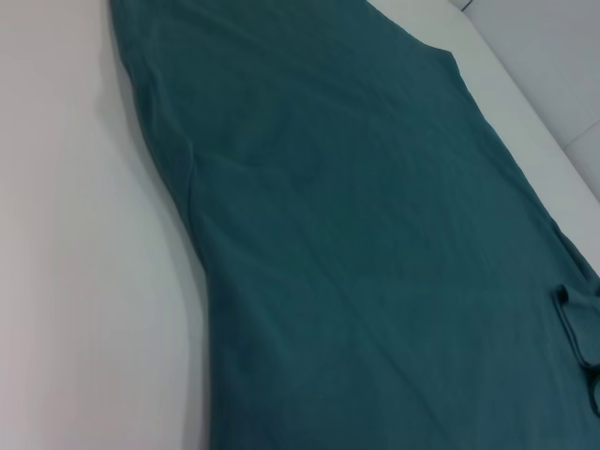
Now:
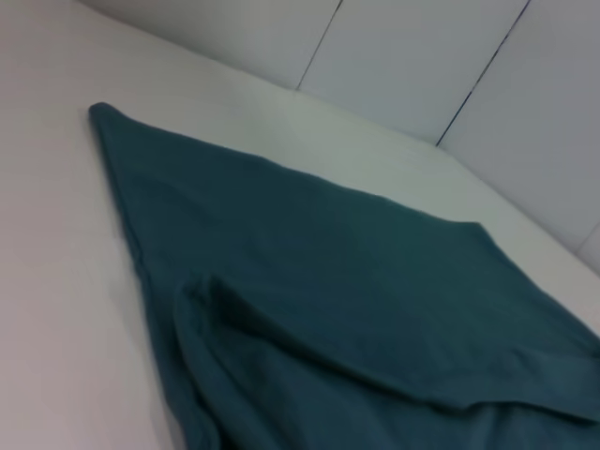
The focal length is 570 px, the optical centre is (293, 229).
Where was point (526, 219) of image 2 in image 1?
[528, 106]
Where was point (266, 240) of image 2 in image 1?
[284, 59]
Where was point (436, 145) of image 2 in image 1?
[461, 10]
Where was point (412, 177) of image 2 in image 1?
[431, 36]
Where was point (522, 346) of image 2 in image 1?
[496, 212]
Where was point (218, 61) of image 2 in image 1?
out of view
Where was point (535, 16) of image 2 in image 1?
out of view
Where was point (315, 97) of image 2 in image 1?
out of view
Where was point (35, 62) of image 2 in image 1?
out of view
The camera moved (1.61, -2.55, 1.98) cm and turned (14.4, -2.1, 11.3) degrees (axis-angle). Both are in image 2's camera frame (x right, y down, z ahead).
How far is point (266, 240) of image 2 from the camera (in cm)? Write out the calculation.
In image 1: (284, 59)
Lens distortion: small
Without the rotation = (284, 59) rotated by (-14.4, 2.1, -11.3) degrees = (287, 209)
Shift in y = 209 - 240 = -31 px
Pixels from centre = 209 - 229 = -20 px
Depth = (focal length · move down - pixels from centre · move ahead) / shift = (570 · (-2.55) - (-20) · 1.98) / (-31) = (-1453.5 - (-39.6)) / (-31) = -1413.9 / (-31) = 45.6 cm
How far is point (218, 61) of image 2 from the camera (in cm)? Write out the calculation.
In image 1: out of view, so can't triangulate
Estimated depth ≈ 93.5 cm
